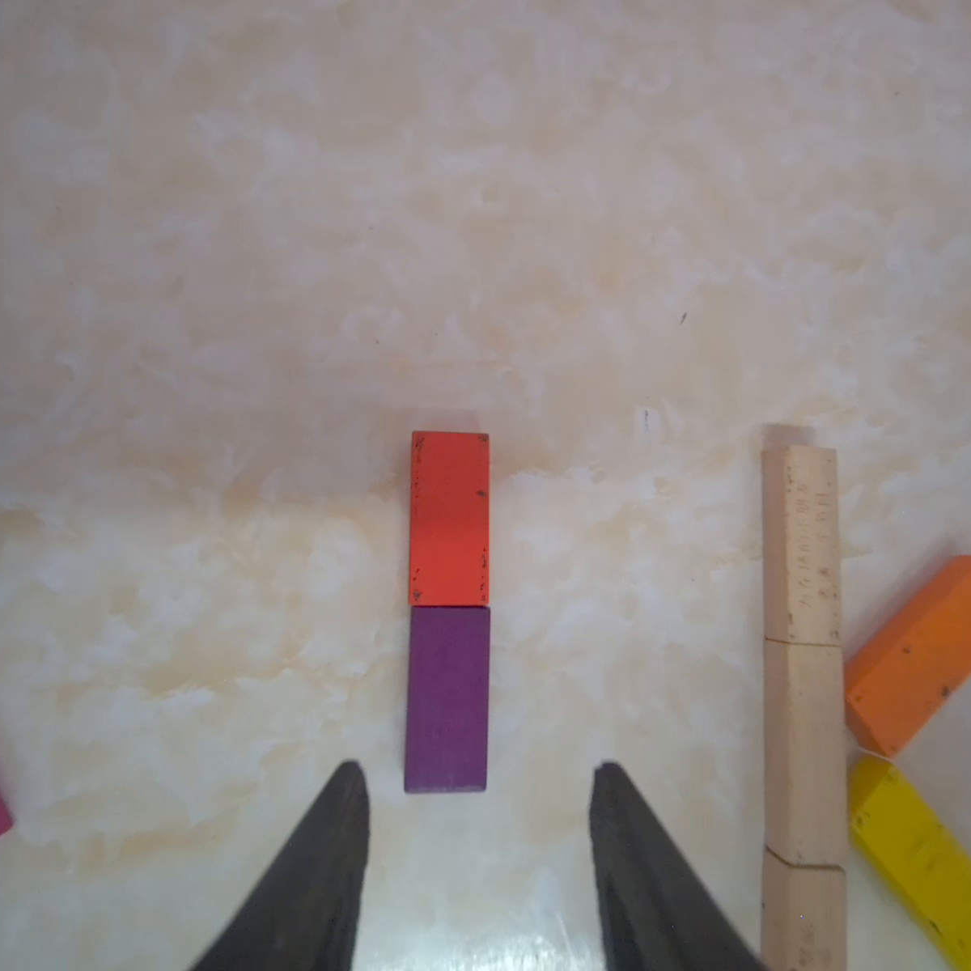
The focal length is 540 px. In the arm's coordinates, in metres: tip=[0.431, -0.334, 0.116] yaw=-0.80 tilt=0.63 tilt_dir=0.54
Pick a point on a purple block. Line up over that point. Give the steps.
Purple block: at (450, 632)
Spot straight below the gripper: (432, 676)
Error right in the image: about 0.007 m
Error up in the image: about 0.014 m
Image right, in the arm's axes = (cos(yaw), sin(yaw)) = (cos(-0.80), sin(-0.80)) = (0.697, -0.717)
Image up, in the arm's axes = (-sin(yaw), cos(yaw)) = (0.717, 0.697)
Move = error right * image right + error up * image up = 0.007 * (0.697, -0.717) + 0.014 * (0.717, 0.697) = (0.015, 0.005) m
Target = tip + move = (0.431, -0.334) + (0.015, 0.005) = (0.446, -0.329) m
Length of the move = sqrt(0.015^2 + 0.005^2) = 0.016 m
Lined up before the move (within 0.02 m)? 0.016 < 0.02, so yes
